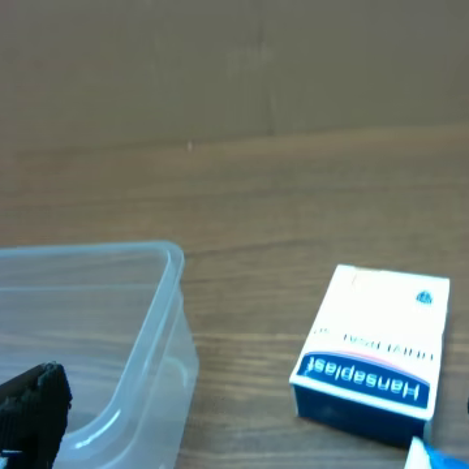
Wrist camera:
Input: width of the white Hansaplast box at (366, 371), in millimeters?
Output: 79 mm
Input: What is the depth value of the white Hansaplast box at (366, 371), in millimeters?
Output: 242 mm
